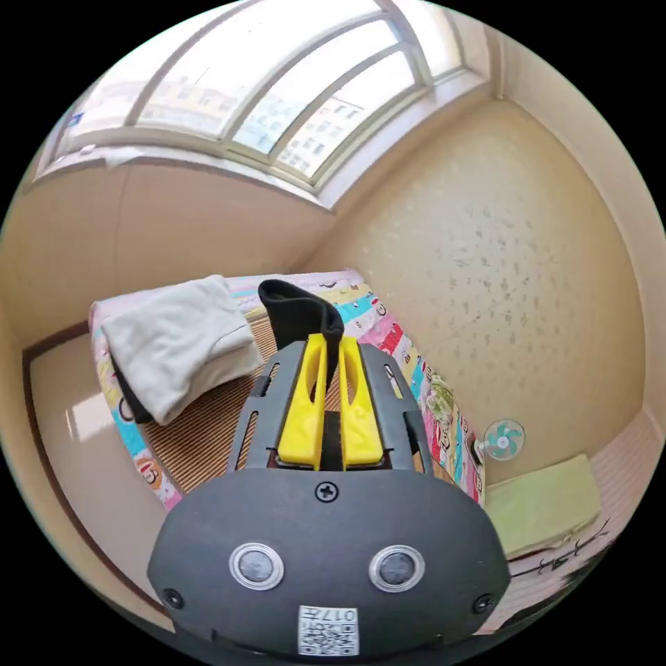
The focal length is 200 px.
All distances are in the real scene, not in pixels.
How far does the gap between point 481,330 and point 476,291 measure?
34.0cm

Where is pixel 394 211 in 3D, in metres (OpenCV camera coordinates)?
(0.502, -1.129, 1.484)

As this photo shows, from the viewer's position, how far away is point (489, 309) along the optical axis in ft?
4.449

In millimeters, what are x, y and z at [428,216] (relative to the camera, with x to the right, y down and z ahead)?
(767, -1043, 1365)

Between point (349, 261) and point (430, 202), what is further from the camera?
point (349, 261)

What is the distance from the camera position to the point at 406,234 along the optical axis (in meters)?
1.505

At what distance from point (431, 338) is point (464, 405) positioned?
31.35 inches

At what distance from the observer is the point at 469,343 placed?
1.520 meters

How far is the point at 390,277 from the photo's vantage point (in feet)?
5.535

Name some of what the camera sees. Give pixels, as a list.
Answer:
- small fan (504, 439)
- green cushion (541, 503)
- black cuff (298, 312)

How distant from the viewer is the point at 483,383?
60.65 inches

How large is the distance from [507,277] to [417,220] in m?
0.900

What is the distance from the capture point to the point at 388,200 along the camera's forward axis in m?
1.470

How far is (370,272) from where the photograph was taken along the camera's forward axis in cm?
175.4

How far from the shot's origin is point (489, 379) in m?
1.502

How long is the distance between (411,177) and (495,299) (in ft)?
4.175
